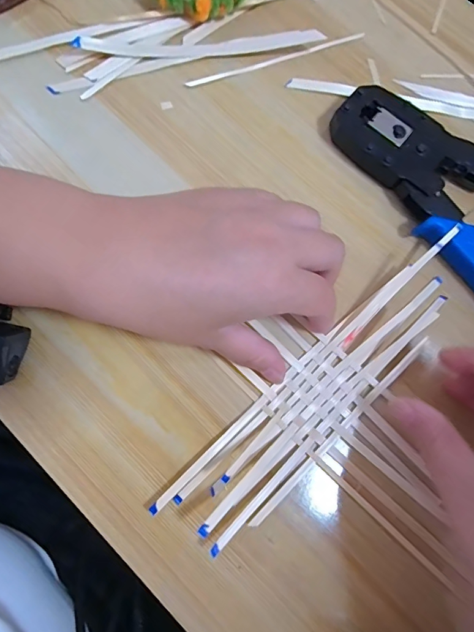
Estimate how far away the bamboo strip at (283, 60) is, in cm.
28.7
